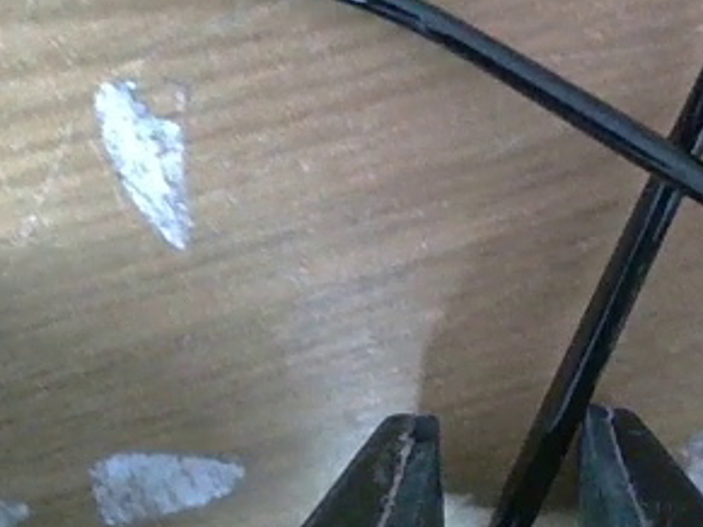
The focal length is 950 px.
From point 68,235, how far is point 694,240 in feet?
0.212

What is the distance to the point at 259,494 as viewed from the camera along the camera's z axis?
10.9 cm

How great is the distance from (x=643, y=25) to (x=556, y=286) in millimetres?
27

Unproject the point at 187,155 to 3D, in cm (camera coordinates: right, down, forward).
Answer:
(-1.6, -1.1, 9.9)

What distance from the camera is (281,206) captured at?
0.098m

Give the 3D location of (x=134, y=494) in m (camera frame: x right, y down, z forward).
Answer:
(-0.023, 0.025, 0.114)

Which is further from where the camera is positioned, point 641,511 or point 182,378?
point 182,378

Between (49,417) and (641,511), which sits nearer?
(641,511)

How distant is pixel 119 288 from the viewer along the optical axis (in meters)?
0.106

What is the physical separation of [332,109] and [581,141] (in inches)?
0.96

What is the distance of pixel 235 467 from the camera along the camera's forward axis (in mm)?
109

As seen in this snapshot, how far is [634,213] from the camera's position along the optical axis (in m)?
0.087

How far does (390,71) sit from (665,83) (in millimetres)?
26

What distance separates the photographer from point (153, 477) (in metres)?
0.112

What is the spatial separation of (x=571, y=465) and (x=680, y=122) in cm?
3.7

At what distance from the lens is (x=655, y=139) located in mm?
84

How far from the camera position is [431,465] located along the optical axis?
91mm

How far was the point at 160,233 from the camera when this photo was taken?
4.04 inches

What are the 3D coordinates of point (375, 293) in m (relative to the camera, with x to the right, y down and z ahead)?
(0.003, 0.003, 0.098)

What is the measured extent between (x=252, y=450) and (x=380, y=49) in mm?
46
